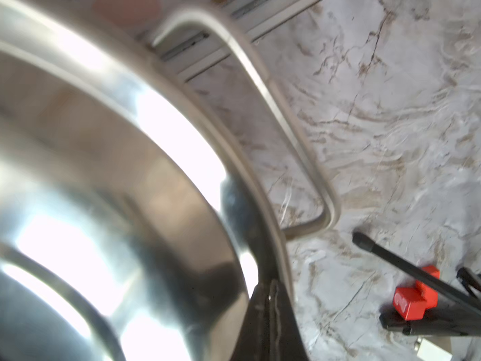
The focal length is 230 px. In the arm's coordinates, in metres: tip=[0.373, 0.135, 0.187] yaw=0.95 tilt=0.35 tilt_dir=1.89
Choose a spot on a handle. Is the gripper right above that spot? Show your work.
Handle: at (199, 16)
Where the gripper would land: (240, 182)
Offset right in the image: about -0.023 m
Offset up in the image: about 0.096 m
Image right, in the arm's axes = (cos(yaw), sin(yaw)) = (cos(0.95), sin(0.95)) = (0.582, 0.813)
Image up, in the arm's axes = (-sin(yaw), cos(yaw)) = (-0.813, 0.582)
Move = offset right * image right + offset up * image up = -0.023 * (0.582, 0.813) + 0.096 * (-0.813, 0.582) = (-0.091, 0.037) m
New position = tip + move = (0.373, 0.135) + (-0.091, 0.037) = (0.282, 0.172) m
Length of the move = sqrt((-0.091)^2 + 0.037^2) = 0.098 m
Lined up (within 0.02 m)? 0.098 >= 0.02, so no
